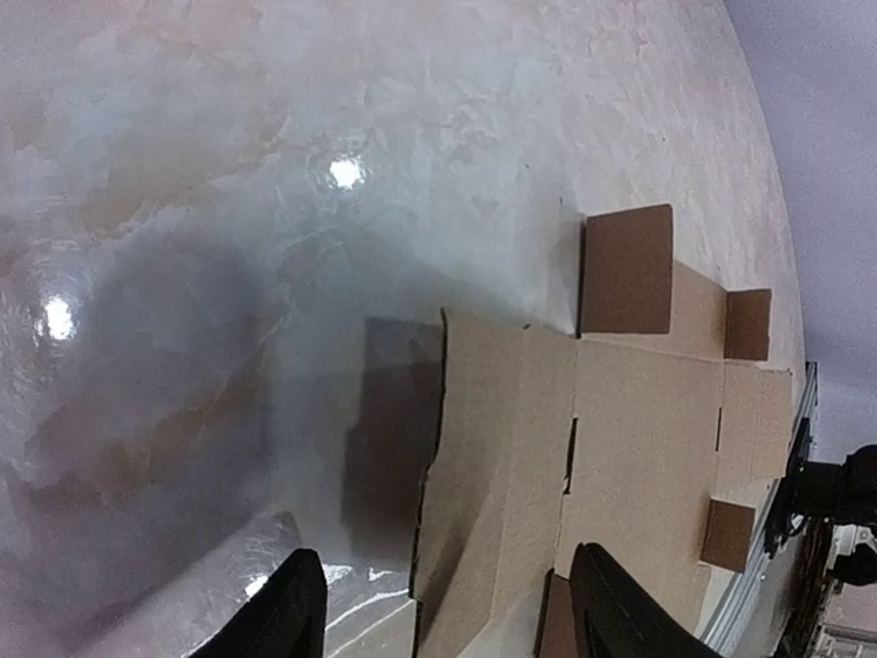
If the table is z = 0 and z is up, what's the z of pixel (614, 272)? 15 millimeters
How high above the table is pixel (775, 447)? 25 millimeters
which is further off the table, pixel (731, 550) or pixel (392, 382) pixel (731, 550)
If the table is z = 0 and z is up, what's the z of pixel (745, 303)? 18 millimeters
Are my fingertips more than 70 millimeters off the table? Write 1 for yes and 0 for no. 0
